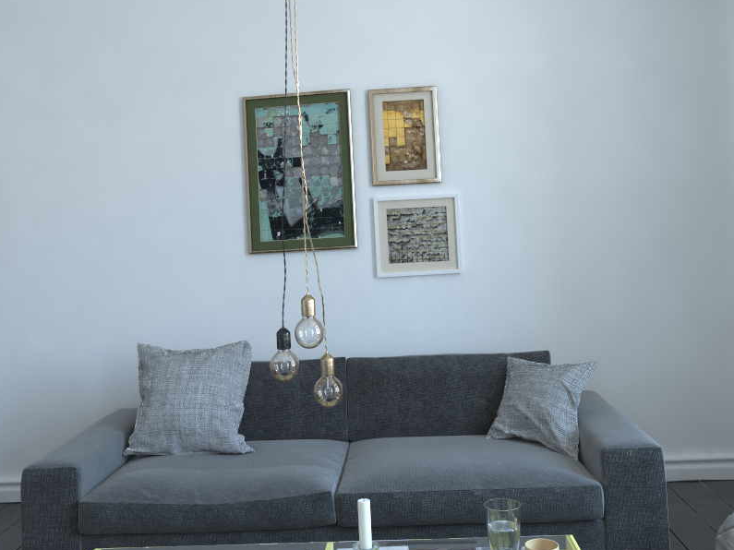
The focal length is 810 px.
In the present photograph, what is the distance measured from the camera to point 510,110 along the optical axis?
4097 mm

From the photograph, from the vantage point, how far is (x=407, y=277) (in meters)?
4.16

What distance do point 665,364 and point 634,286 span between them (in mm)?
410

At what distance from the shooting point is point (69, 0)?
13.6ft

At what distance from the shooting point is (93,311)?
13.9ft

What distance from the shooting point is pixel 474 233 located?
4.14 m

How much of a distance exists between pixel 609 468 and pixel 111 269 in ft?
8.57

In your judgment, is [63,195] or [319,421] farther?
[63,195]

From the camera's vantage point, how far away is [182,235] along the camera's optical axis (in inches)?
165

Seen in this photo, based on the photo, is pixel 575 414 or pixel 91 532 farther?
pixel 575 414

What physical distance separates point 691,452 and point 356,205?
206cm

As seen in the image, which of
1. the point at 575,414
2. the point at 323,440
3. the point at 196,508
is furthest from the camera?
the point at 323,440

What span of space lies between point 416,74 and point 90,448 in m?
2.33

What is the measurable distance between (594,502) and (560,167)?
69.1 inches

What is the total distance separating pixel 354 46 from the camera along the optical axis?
4.11m

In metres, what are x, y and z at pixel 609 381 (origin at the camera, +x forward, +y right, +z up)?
(4.15, 1.21, -0.53)

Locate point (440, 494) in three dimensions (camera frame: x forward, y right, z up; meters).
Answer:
(3.02, 0.27, -0.78)

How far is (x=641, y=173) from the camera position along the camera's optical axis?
4.09 m

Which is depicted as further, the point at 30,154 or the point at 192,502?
the point at 30,154

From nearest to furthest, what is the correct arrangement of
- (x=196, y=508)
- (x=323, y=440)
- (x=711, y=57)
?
(x=196, y=508), (x=323, y=440), (x=711, y=57)

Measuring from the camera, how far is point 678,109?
4061mm

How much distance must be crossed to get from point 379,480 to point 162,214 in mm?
1891

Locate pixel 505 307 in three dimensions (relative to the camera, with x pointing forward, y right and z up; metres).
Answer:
(4.15, 0.70, -0.16)
